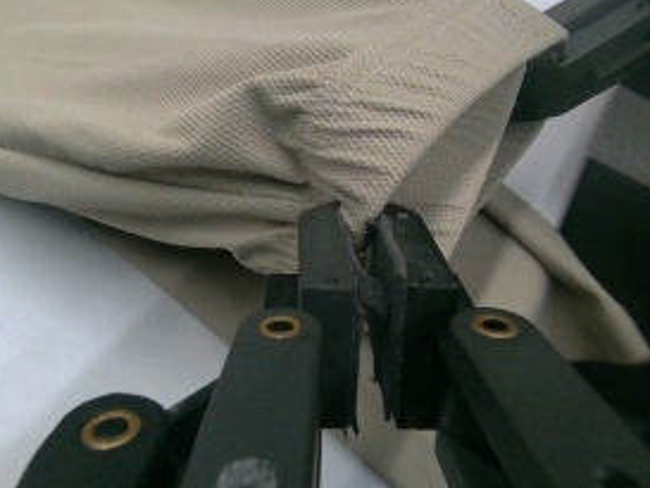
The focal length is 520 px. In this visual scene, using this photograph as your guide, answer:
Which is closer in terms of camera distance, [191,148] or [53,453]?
[53,453]

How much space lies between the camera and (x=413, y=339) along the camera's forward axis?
7.9 centimetres

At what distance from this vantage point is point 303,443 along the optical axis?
2.08 inches

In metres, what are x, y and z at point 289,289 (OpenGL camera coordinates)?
(-0.006, -0.008, -0.090)

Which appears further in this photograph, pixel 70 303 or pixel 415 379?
pixel 70 303

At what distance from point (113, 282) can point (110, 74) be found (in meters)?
0.065

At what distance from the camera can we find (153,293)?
15.3 centimetres

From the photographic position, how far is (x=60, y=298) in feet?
0.481

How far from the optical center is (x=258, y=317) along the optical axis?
0.243 feet

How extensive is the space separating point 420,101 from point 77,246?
113 millimetres

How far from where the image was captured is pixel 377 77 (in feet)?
0.351

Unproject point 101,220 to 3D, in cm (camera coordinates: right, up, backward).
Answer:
(-6.7, 0.7, -15.2)

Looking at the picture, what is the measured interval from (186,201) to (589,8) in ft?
0.448

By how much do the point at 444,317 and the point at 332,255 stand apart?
2.0 centimetres

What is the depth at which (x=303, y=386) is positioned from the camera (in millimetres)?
61

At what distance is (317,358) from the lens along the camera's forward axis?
6.6 cm

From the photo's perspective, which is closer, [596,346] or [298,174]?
[298,174]

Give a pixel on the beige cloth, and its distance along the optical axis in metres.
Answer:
(155, 86), 0.147 metres
